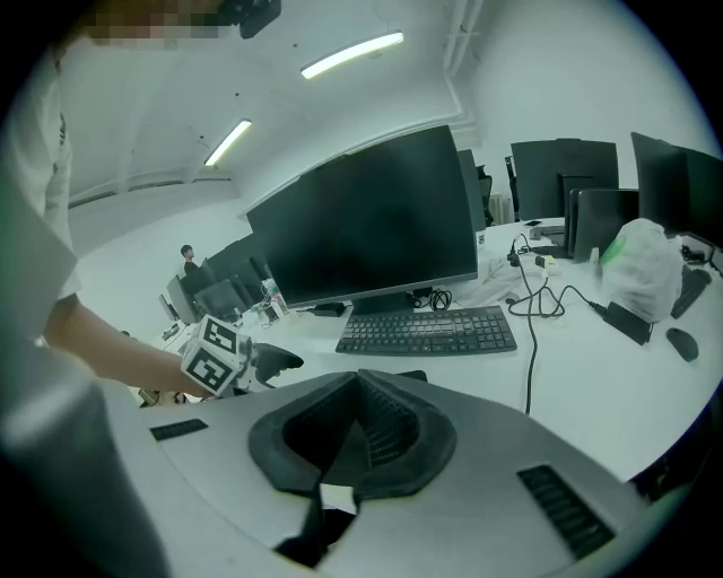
Q: Measured from the camera, is the surface at x=266, y=194 farther than the surface at x=367, y=222? Return JSON.
A: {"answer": true}
Q: Who's farther from the camera here, the surface at x=238, y=217 or the surface at x=451, y=333? Return JSON.
A: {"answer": "surface at x=238, y=217"}
Q: what is distance of the surface at x=261, y=347 to the camera
[mm] Return JSON.
A: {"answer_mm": 286}
Q: Distance of the surface at x=277, y=222 from the lens in mm? Return JSON.
A: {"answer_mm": 405}
Q: How far is the surface at x=400, y=147 from where the picture was taken in mm? Return JSON.
A: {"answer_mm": 266}
